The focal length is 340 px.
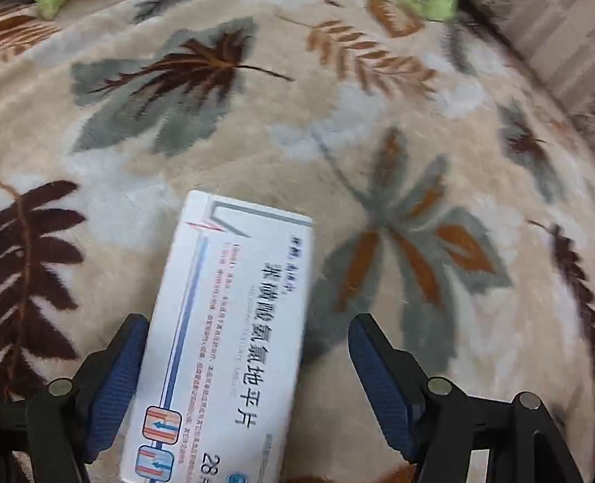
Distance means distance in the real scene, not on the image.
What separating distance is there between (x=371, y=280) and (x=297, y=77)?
0.156 metres

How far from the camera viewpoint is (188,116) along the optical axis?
0.572 feet

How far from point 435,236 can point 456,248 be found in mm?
17

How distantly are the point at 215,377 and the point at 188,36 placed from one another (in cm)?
24.0

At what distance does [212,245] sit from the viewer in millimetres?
115

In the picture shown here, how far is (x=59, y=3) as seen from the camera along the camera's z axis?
7.47 inches

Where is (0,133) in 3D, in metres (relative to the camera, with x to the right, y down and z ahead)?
(-0.164, -0.061, 0.127)

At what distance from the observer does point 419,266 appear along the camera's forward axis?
174 millimetres

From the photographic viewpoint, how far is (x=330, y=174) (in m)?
0.186

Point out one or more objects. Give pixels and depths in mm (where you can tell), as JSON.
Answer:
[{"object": "leaf-patterned blanket", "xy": [197, 129], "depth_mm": 171}, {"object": "striped cushion", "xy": [580, 30]}, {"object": "white medicine box", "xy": [227, 353], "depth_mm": 101}]

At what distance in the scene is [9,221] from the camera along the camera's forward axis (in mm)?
111

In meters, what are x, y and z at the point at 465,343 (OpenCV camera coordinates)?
(0.092, 0.054, 0.159)

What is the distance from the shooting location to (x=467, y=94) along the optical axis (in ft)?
0.996

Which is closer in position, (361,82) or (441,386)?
(441,386)

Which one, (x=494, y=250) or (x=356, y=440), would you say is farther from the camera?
(x=494, y=250)

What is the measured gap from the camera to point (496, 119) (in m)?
0.301

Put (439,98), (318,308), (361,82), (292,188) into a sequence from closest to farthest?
(318,308)
(292,188)
(361,82)
(439,98)

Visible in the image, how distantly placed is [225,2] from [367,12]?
0.196 meters
